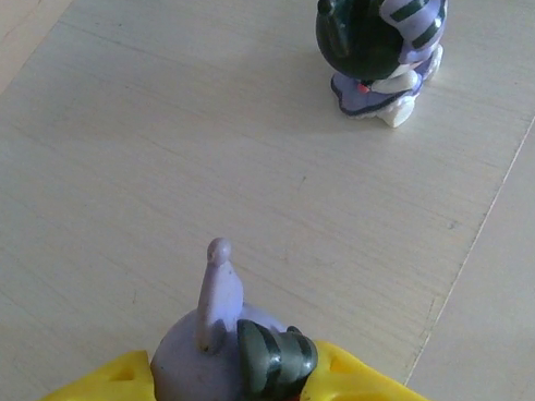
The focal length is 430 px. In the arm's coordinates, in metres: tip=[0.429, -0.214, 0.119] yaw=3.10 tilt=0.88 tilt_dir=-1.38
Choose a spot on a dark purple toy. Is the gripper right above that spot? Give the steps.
Dark purple toy: pixel (210, 356)
Going straight down, the gripper lands at: (227, 377)
Gap right in the picture ≈ 0.003 m
Gap up in the picture ≈ 0.003 m
Picture right, in the arm's axes = (cos(yaw), sin(yaw)) = (cos(3.10), sin(3.10)) = (-0.999, 0.042)
Picture up, in the arm's axes = (-sin(yaw), cos(yaw)) = (-0.042, -0.999)
Move = gap right * picture right + gap up * picture up = 0.003 * (-0.999, 0.042) + 0.003 * (-0.042, -0.999) = (-0.003, -0.003) m
New position = tip + move = (0.429, -0.214) + (-0.003, -0.003) = (0.426, -0.217) m
Length of the move = sqrt((-0.003)^2 + (-0.003)^2) = 0.004 m
Lined up (within 0.02 m)? 0.004 < 0.02, so yes
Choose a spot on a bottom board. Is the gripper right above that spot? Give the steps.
Bottom board: pixel (144, 153)
Going straight down, the gripper lands at: (227, 377)
Gap right in the picture ≈ -0.039 m
Gap up in the picture ≈ 0.082 m
Picture right, in the arm's axes = (cos(yaw), sin(yaw)) = (cos(3.10), sin(3.10)) = (-0.999, 0.042)
Picture up, in the arm's axes = (-sin(yaw), cos(yaw)) = (-0.042, -0.999)
Move = gap right * picture right + gap up * picture up = -0.039 * (-0.999, 0.042) + 0.082 * (-0.042, -0.999) = (0.036, -0.084) m
New position = tip + move = (0.429, -0.214) + (0.036, -0.084) = (0.465, -0.298) m
Length of the move = sqrt(0.036^2 + (-0.084)^2) = 0.091 m
Lined up (within 0.02 m)? 0.091 >= 0.02, so no
